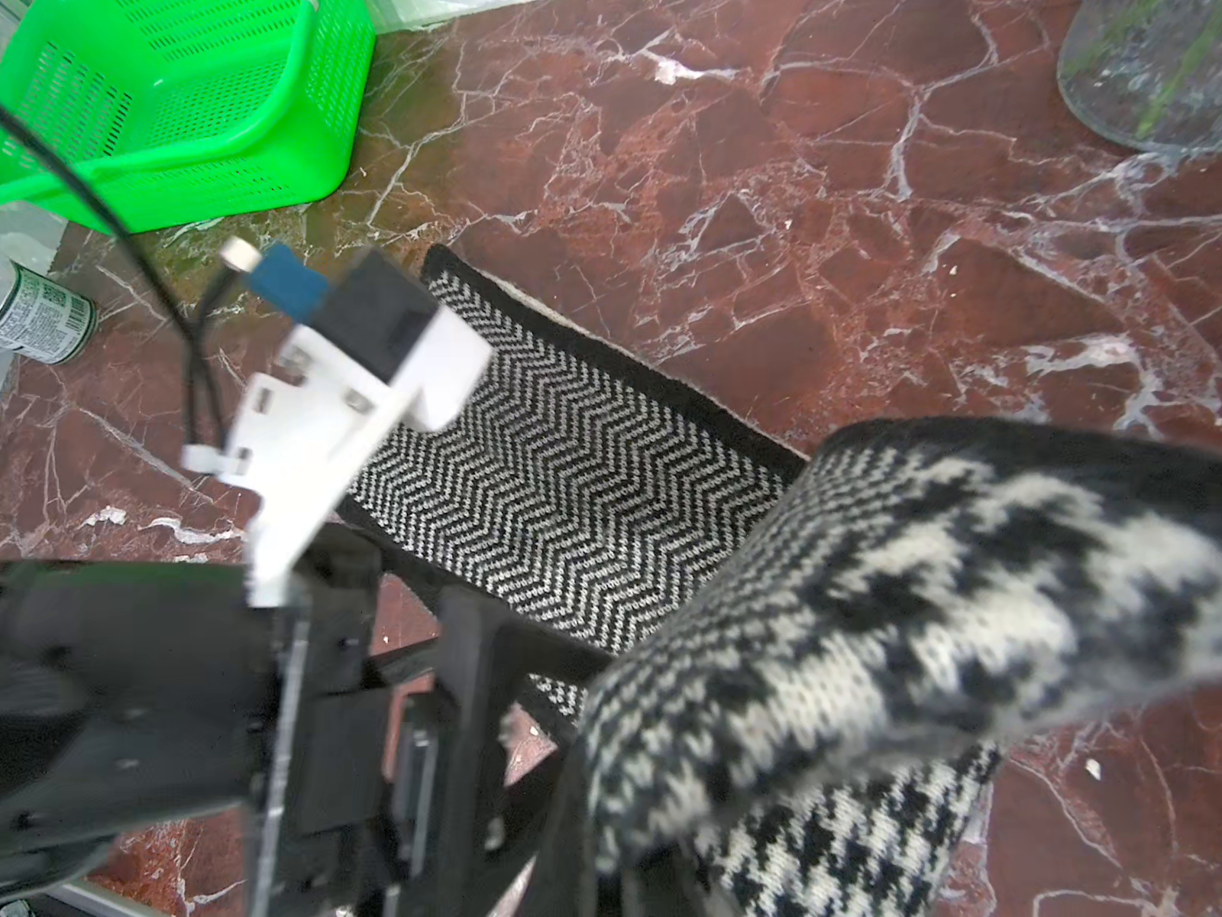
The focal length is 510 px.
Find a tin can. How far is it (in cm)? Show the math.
Pixel: (22, 313)
Endpoints: (8, 348), (44, 277)
Size in the image = sqrt((44 - 8)^2 + (348 - 277)^2) = 80 px
Real size ≈ 6.9 cm
Distance = focal length * real size / size in the image = 510 * 6.9 / 80 = 44.0 cm
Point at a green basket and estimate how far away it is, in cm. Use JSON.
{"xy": [195, 103], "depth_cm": 55.3}
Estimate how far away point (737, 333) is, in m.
0.337
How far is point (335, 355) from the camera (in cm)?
13.7
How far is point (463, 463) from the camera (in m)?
0.355
